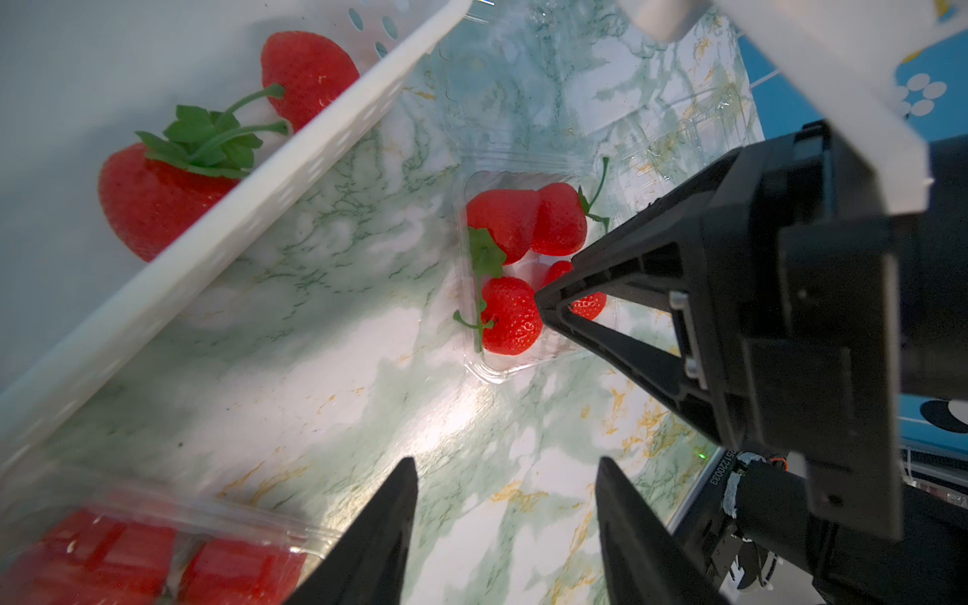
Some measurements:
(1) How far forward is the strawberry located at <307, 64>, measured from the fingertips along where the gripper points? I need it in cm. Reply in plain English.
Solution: The fingertips would draw level with the strawberry located at <307, 64> after a forward move of 9.3 cm.
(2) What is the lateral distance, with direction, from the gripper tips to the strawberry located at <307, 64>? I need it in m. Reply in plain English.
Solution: Centering the tool tip on the strawberry located at <307, 64> calls for a sideways translation of 0.075 m to the left.
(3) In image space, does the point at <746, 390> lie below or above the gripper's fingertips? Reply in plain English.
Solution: In the shot, the point at <746, 390> is above the gripper's fingertips.
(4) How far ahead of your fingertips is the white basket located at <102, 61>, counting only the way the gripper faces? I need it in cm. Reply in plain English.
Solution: The gripper's remaining advance to be level with the white basket located at <102, 61> is 8.3 cm.
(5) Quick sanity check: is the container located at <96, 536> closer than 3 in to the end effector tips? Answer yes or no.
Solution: No
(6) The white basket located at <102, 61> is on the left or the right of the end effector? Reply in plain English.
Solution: In the photo, the white basket located at <102, 61> is found to the left of the gripper.
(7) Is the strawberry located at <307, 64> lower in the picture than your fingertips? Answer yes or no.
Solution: No.
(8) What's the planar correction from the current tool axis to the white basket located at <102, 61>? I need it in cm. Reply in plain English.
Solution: Aligning the claw with the white basket located at <102, 61> in gripper coordinates takes 14.5 cm to the left and 10.0 cm up.
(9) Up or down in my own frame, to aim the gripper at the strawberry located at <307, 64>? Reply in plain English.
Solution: For pointing at the strawberry located at <307, 64>, the required vertical shift in the tool frame is up.
